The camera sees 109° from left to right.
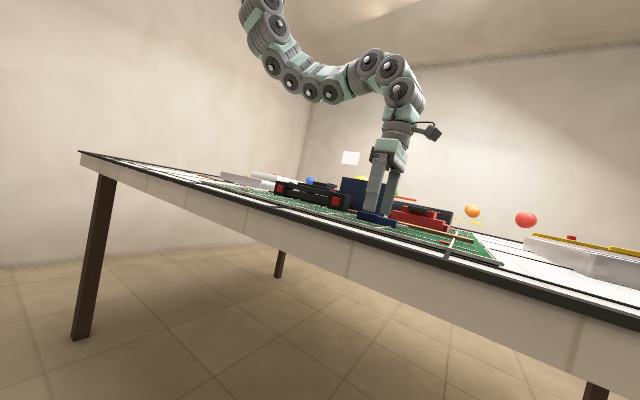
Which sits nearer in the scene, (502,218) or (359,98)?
(502,218)

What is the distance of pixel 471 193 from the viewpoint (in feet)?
7.346

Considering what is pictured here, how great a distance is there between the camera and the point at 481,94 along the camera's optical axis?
226.1 centimetres

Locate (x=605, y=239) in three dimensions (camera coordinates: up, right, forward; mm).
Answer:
(-304, 2195, 1761)

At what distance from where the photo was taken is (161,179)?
0.565 metres

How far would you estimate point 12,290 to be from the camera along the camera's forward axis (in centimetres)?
117.6

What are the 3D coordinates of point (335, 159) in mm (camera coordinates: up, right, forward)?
(543, 208, 3073)

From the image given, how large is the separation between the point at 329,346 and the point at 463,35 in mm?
2698

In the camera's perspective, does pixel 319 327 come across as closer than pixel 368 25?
Yes

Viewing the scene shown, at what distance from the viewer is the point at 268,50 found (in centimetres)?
63.2

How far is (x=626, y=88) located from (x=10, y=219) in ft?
14.073

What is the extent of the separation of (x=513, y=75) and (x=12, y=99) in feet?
11.980

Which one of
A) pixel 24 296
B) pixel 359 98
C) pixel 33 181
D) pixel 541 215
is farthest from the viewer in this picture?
pixel 359 98

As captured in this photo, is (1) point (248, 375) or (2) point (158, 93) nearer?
(1) point (248, 375)

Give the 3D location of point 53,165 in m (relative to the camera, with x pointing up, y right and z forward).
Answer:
(0.214, -1.652, 1.420)

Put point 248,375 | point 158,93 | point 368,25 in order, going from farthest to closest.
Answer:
point 368,25, point 158,93, point 248,375

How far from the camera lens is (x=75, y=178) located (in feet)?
4.954

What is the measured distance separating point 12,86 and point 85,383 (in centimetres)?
158.2

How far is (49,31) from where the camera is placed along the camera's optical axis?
1.309 metres

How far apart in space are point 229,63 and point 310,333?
2423 mm

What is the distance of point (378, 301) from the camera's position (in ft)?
6.506

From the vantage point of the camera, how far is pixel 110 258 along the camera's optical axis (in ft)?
5.684

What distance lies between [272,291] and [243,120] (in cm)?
177.5
